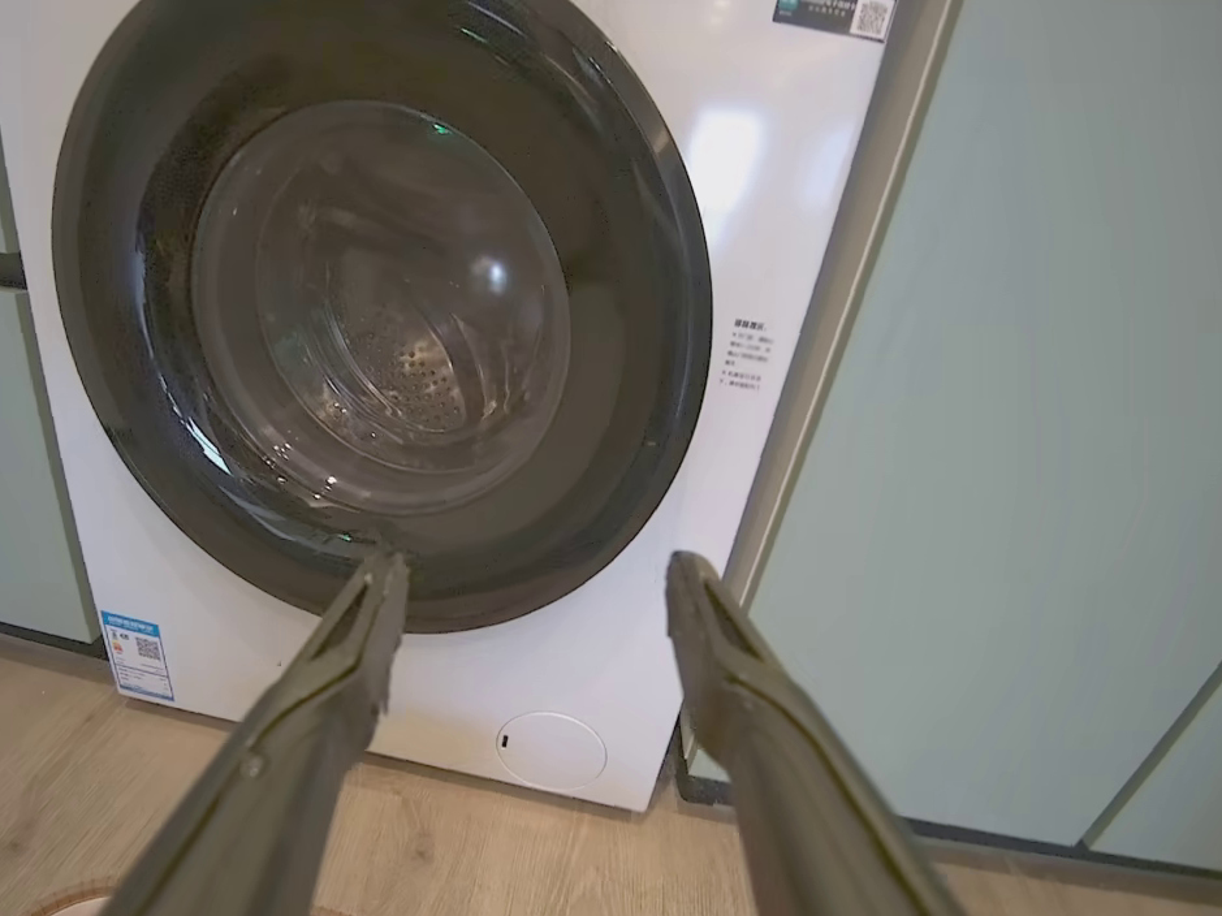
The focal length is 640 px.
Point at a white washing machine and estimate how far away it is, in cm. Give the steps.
Location: (441, 362)
Endpoints: (50, 404), (774, 404)
Size in pixels = 774 - 50 = 724 px
Actual size ≈ 61.4 cm
Distance from the camera = focal length · actual size / size in pixels = 640 · 61.4 / 724 = 54.3 cm
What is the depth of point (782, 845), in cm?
6.4
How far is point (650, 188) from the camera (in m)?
0.40
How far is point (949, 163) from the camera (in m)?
0.41
